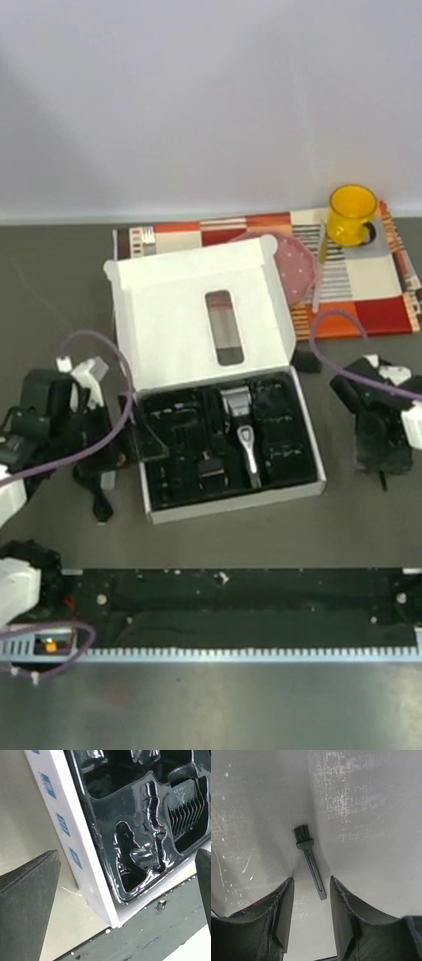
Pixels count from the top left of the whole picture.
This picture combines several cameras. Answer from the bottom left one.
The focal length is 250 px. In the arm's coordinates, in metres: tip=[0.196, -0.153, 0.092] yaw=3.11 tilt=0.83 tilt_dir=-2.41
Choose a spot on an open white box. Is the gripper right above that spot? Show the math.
Open white box: pixel (54, 807)
Going straight down, the gripper lands at: (102, 842)
Offset right in the picture ≈ -0.020 m
Offset up in the picture ≈ 0.021 m
Picture right, in the arm's axes = (cos(yaw), sin(yaw)) = (cos(3.11), sin(3.11)) = (-1.000, 0.032)
Picture up, in the arm's axes = (-sin(yaw), cos(yaw)) = (-0.032, -1.000)
Move = offset right × picture right + offset up × picture up = -0.020 × (-1.000, 0.032) + 0.021 × (-0.032, -1.000) = (0.019, -0.022) m
New position = tip + move = (0.196, -0.153) + (0.019, -0.022) = (0.215, -0.175) m
Length of the move = √(0.019² + (-0.022)²) = 0.029 m
Lined up (within 0.02 m)? 0.029 ≥ 0.02, so no
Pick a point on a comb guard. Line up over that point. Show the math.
Comb guard: pixel (185, 807)
Going straight down, the gripper lands at: (102, 842)
Offset right in the picture ≈ 0.094 m
Offset up in the picture ≈ 0.006 m
Picture right, in the arm's axes = (cos(yaw), sin(yaw)) = (cos(3.11), sin(3.11)) = (-1.000, 0.032)
Picture up, in the arm's axes = (-sin(yaw), cos(yaw)) = (-0.032, -1.000)
Move = offset right × picture right + offset up × picture up = 0.094 × (-1.000, 0.032) + 0.006 × (-0.032, -1.000) = (-0.094, -0.003) m
New position = tip + move = (0.196, -0.153) + (-0.094, -0.003) = (0.102, -0.156) m
Length of the move = √((-0.094)² + (-0.003)²) = 0.094 m
Lined up before the move (within 0.02 m)? 0.094 ≥ 0.02, so no
